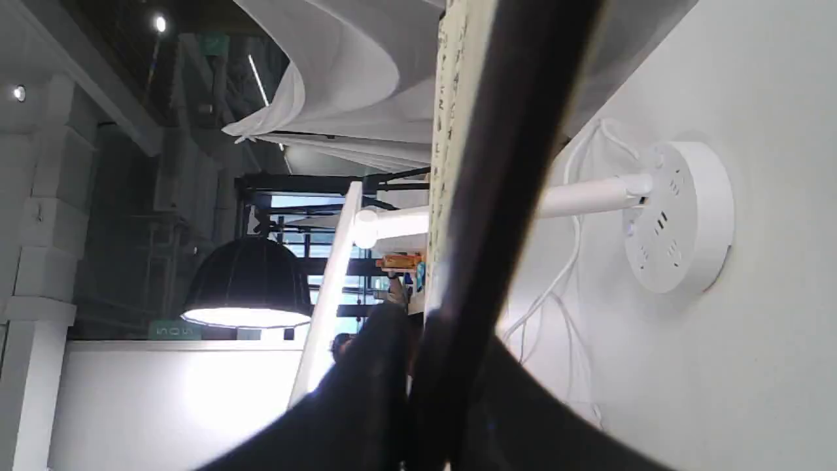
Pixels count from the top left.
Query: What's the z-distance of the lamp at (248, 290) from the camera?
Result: 363.7 centimetres
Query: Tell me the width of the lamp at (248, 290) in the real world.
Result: 73.5 centimetres
